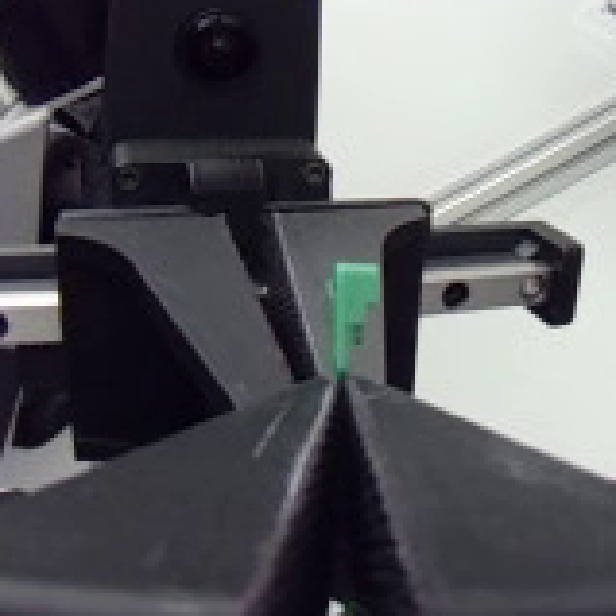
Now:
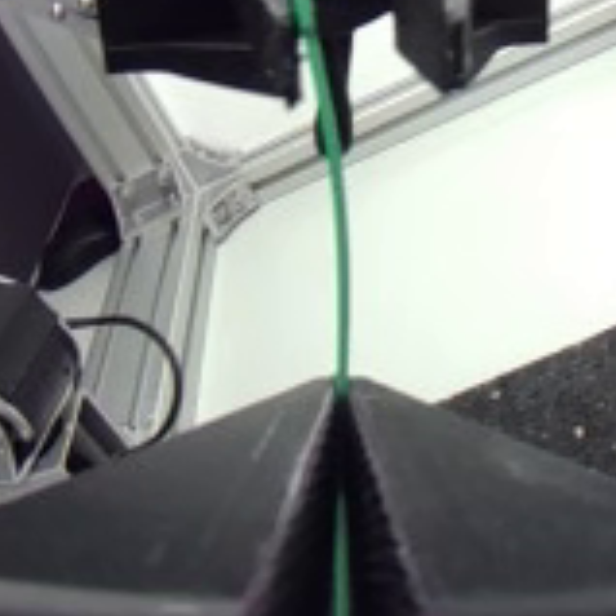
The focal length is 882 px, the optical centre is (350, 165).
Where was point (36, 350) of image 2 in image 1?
hidden
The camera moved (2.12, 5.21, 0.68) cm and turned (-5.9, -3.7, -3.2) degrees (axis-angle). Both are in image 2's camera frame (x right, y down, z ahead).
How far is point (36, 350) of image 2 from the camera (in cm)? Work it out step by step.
Match in image 1: hidden, so can't triangulate
Estimated depth ≈ 43.1 cm
